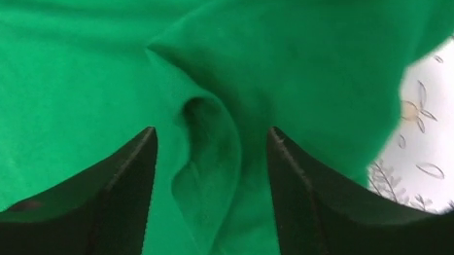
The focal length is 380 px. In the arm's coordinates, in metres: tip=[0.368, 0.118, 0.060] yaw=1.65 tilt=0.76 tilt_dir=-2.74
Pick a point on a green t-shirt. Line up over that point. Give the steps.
Green t-shirt: at (40, 51)
Spot straight below the gripper: (228, 120)
Gap right in the picture ≈ -0.116 m
Gap up in the picture ≈ 0.027 m
Picture right, in the arm's axes = (cos(yaw), sin(yaw)) = (cos(1.65), sin(1.65)) = (-0.079, 0.997)
Picture up, in the arm's axes = (-sin(yaw), cos(yaw)) = (-0.997, -0.079)
Move = gap right × picture right + gap up × picture up = -0.116 × (-0.079, 0.997) + 0.027 × (-0.997, -0.079) = (-0.018, -0.118) m
Goal = tip + move = (0.368, 0.118) + (-0.018, -0.118) = (0.350, 0.000) m
Length of the move = √((-0.018)² + (-0.118)²) = 0.119 m
Lined up already (within 0.02 m)? 0.119 ≥ 0.02, so no
